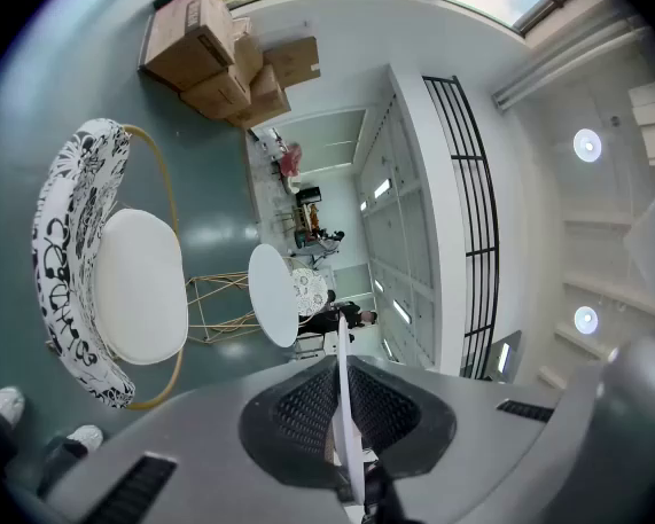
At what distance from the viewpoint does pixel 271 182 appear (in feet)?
12.879

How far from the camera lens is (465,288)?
211.9cm

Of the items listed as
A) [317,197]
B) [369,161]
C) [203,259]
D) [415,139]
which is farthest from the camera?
[317,197]

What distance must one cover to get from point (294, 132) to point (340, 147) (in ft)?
5.322

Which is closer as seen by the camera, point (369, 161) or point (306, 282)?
point (306, 282)

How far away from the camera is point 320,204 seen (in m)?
6.667

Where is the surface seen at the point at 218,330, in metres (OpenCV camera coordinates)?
(-0.788, 0.483, 1.085)

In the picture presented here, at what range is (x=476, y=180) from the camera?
79.07 inches

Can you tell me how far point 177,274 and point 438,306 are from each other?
9.526ft

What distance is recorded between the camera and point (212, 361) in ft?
3.074

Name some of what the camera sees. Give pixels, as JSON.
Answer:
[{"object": "plate", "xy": [345, 440]}]

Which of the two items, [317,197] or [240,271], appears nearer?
[240,271]

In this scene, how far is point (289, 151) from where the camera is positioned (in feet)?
13.111

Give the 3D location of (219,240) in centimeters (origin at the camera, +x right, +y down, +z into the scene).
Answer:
(-91.6, -19.2, 135.4)

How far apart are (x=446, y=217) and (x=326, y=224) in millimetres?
5159

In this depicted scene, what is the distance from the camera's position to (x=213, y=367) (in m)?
0.926

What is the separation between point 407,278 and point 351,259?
335.6 cm

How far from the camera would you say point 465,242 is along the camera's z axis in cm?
220.0
